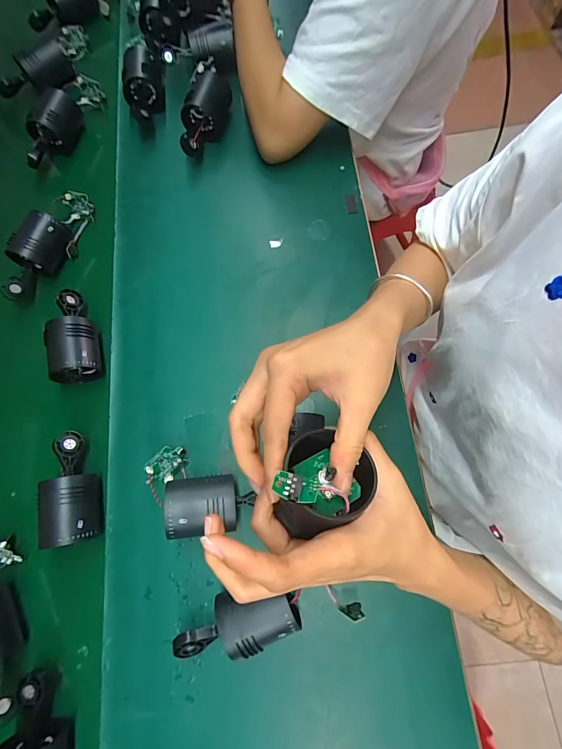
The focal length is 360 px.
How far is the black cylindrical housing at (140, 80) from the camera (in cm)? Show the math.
Opposite edges: (139, 43), (147, 118)
Physical size ≈ 11.7 cm
Apparent size = √((147 - 139)² + (118 - 43)²) = 75 px
Distance from the camera = focal length · physical size / apparent size = 360 · 11.7 / 75 = 56.2 cm
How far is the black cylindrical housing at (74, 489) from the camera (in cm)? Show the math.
Opposite edges: (67, 431), (70, 545)
Physical size ≈ 12.2 cm
Apparent size = √((70 - 67)² + (545 - 431)²) = 114 px
Distance from the camera = focal length · physical size / apparent size = 360 · 12.2 / 114 = 38.5 cm
